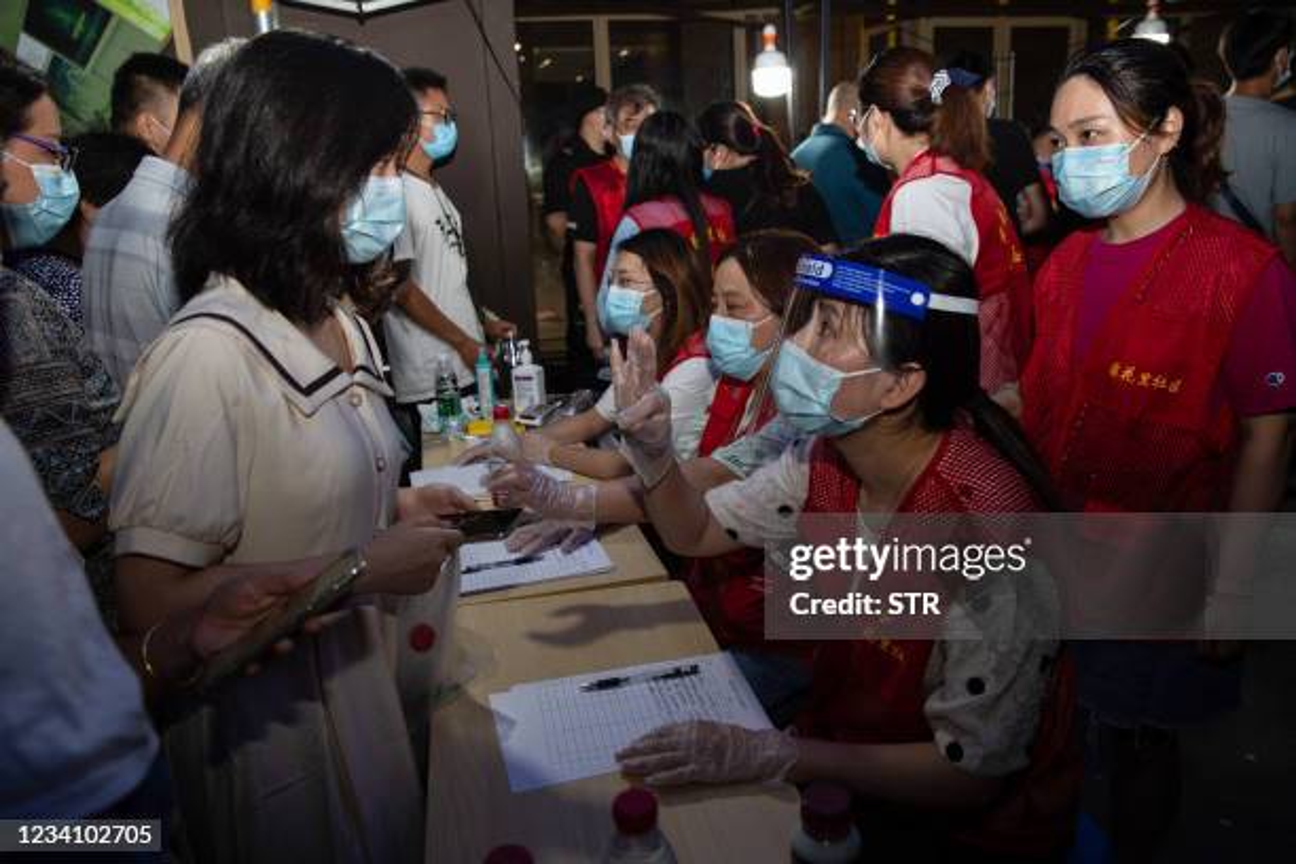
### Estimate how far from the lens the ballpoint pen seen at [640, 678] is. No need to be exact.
It's 52in away.

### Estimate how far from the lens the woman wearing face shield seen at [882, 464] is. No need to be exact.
It's 53in away.

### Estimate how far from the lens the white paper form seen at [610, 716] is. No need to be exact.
It's 49in away.

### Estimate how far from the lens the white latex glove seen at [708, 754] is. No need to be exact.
It's 45in away.

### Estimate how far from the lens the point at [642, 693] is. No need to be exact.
It's 50in away.

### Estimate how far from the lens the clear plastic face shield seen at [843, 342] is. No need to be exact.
It's 52in away.

